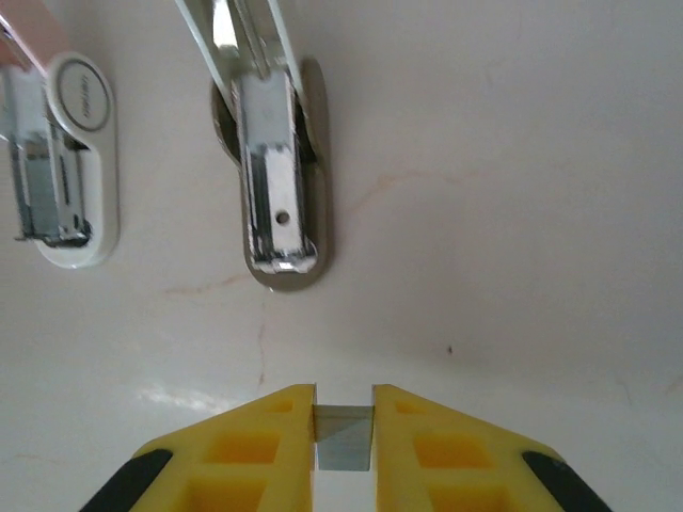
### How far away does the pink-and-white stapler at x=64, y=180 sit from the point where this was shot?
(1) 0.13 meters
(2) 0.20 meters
1

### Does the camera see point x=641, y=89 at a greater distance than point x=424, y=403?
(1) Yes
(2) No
1

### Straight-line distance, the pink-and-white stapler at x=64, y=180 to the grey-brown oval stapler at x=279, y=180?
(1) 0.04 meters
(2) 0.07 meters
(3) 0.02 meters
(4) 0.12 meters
2

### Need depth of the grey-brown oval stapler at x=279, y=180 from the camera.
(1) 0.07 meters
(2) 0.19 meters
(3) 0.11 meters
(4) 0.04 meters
3

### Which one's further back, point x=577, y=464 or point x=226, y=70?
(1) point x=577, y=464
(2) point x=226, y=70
1

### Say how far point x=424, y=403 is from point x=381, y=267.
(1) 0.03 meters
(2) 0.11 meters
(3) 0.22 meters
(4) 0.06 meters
4

